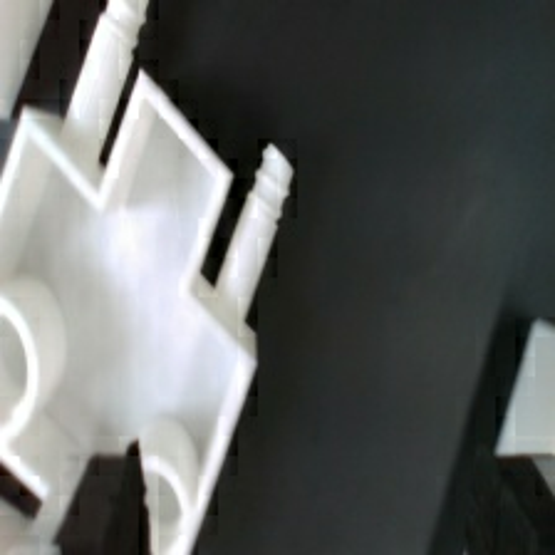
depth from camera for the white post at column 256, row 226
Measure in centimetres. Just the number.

16.4

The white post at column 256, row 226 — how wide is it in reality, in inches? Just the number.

0.6

